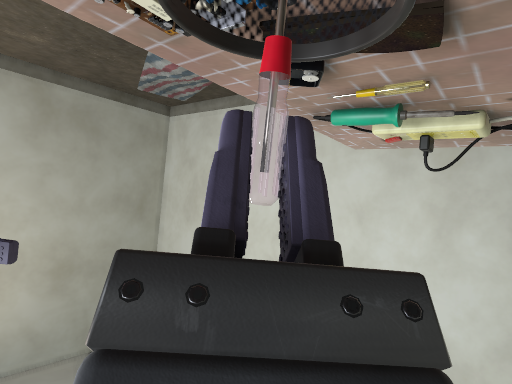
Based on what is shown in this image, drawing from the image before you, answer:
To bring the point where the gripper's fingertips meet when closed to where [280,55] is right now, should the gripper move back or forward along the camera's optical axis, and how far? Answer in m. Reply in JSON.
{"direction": "back", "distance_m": 0.018}

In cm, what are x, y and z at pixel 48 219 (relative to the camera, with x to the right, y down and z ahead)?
(-178.8, 23.7, 283.5)

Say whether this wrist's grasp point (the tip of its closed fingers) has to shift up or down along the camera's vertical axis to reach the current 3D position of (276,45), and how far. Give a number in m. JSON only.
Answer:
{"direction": "up", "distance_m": 0.025}

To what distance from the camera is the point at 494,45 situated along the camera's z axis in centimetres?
30.5

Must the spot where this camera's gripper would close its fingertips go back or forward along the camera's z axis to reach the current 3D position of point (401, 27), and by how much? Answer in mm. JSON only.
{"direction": "forward", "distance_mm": 142}

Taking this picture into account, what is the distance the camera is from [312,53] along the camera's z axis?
142 mm

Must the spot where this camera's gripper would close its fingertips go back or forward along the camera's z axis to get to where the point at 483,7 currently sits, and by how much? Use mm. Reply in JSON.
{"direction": "forward", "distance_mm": 123}

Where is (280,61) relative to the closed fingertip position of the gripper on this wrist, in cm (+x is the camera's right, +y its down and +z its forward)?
(0.4, -1.9, -1.8)

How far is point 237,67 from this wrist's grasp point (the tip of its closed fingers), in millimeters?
318

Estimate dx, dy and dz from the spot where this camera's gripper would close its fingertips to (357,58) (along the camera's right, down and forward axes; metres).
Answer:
(0.107, -0.121, 0.231)

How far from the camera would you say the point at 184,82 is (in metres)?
2.698

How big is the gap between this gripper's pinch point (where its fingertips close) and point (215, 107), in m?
3.165

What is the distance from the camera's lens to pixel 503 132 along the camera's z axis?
0.608m

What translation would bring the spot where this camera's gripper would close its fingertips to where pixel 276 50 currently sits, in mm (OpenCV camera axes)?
(3, -23, -18)

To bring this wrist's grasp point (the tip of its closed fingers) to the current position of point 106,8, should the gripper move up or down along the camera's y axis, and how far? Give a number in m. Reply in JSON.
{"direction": "up", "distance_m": 0.146}

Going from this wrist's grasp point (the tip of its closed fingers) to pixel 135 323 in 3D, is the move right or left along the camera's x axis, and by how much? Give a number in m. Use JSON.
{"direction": "left", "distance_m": 0.026}

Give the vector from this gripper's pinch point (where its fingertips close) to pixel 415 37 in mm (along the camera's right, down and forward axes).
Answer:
(133, -109, 155)
